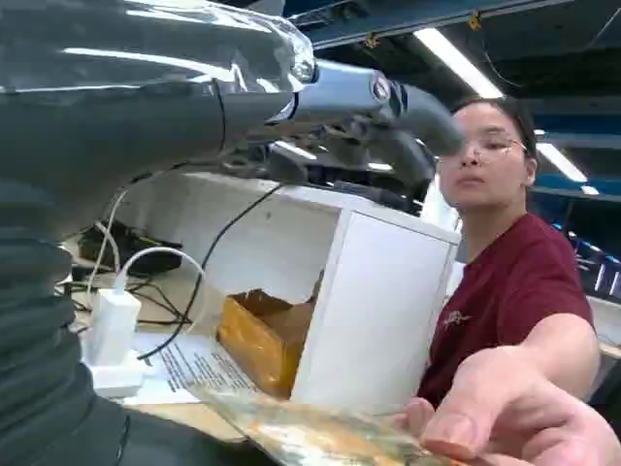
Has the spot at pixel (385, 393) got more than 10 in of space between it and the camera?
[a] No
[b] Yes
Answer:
[b]
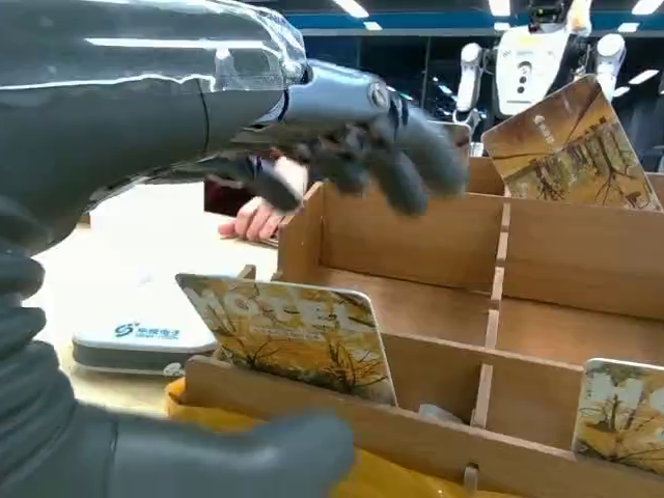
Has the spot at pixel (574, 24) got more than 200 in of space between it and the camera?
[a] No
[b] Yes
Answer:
[a]
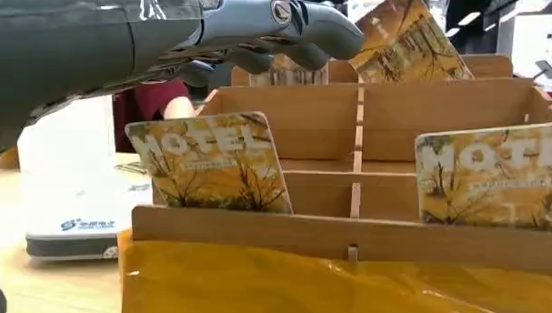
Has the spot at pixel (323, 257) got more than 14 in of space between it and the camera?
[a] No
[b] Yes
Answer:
[a]
